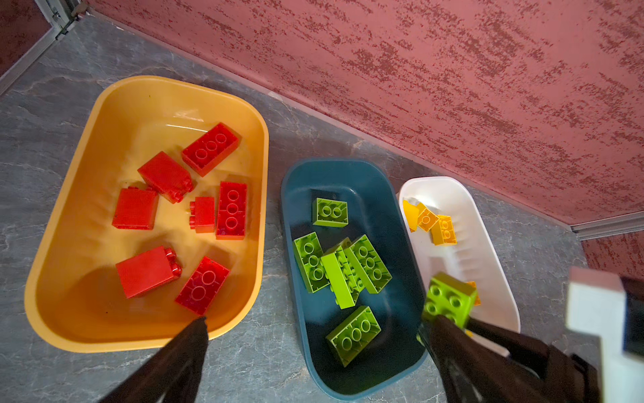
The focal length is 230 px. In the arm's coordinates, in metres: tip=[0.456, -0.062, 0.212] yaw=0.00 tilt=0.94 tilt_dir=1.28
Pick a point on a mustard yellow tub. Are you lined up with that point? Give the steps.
Mustard yellow tub: at (87, 146)
Where the gripper would land if lowered straight down: (254, 317)
Offset right in the image ≈ -0.169 m
Offset up in the image ≈ 0.133 m
Image right, in the arm's axes = (cos(yaw), sin(yaw)) = (cos(0.00), sin(0.00)) = (1.000, 0.000)
Image up, in the arm's axes = (-sin(yaw), cos(yaw)) = (0.000, 1.000)
Move = offset right × image right + offset up × image up = -0.169 × (1.000, 0.000) + 0.133 × (0.000, 1.000) = (-0.169, 0.133) m
Goal = tip + move = (0.456, -0.062) + (-0.169, 0.133) = (0.287, 0.071) m
Distance to move = √((-0.169)² + 0.133²) = 0.215 m
Lined up (within 0.02 m)? 0.215 ≥ 0.02, so no
